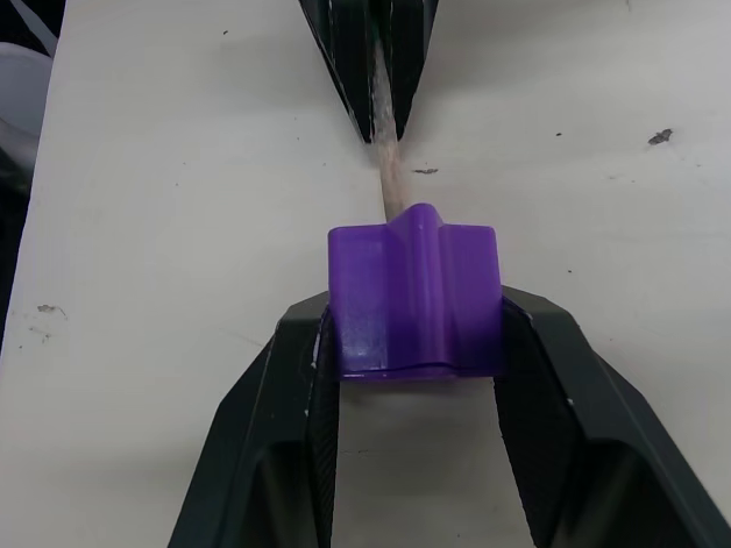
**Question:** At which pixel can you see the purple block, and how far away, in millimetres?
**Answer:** (414,298), 76 mm

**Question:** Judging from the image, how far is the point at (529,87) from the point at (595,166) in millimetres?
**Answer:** 28 mm

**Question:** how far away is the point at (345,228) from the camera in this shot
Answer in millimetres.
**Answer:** 86 mm

